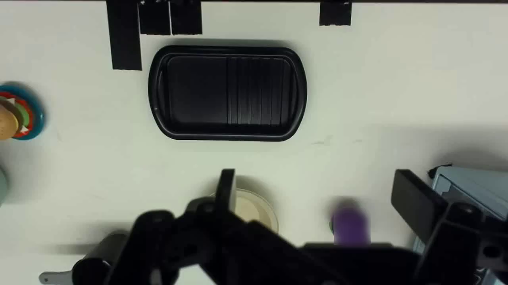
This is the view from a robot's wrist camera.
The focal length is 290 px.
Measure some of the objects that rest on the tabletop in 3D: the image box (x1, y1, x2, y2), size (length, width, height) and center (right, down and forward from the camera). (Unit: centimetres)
- black rectangular tray: [148, 46, 307, 141], [25.9, 15.7, 1.8], [-4.5, -8.1, 49.9] cm

